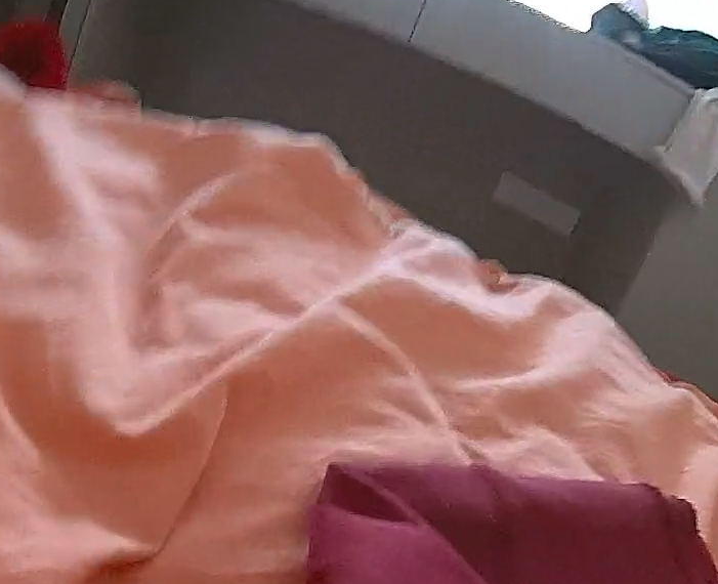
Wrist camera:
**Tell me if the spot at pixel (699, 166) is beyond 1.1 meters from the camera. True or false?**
true

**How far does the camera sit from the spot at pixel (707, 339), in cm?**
about 176.3 centimeters

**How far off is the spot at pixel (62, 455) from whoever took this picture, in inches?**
about 10.5 inches

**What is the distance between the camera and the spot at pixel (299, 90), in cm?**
about 219.3 centimeters

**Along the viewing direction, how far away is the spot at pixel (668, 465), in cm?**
about 45.3 centimeters

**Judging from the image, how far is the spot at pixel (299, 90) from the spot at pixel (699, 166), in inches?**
about 44.4 inches

